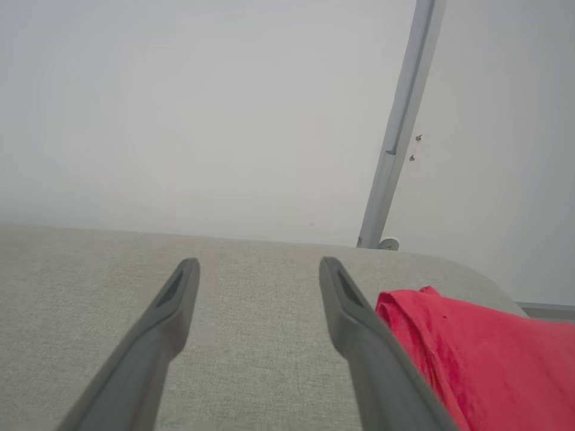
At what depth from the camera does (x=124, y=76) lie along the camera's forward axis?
43.8 cm

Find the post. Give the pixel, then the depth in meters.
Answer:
(396,131), 0.581 meters

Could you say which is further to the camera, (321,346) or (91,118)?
(91,118)

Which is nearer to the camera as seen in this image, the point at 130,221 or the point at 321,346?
the point at 321,346

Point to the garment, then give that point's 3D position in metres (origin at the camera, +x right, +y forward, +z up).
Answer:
[498, 353], at (0.150, 0.225, -0.099)

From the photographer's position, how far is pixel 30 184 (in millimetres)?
493

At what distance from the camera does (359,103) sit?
1.670 feet

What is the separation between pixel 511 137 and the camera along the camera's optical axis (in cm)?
62.3

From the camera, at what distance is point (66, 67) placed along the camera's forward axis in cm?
42.0

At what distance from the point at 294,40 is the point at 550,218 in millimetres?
705

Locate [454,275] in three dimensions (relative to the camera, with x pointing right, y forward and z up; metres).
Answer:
(0.218, 0.412, -0.078)

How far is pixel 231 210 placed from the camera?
1.858 ft

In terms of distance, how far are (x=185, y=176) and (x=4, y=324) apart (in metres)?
0.348

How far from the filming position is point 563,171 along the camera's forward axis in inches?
26.42

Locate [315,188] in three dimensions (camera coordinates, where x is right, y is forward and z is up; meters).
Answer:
(0.052, 0.568, 0.050)

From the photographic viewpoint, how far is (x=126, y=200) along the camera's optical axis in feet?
1.739

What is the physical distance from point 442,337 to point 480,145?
533 mm

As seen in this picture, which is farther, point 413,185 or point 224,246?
point 413,185

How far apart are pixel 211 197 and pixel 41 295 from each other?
1.064 feet
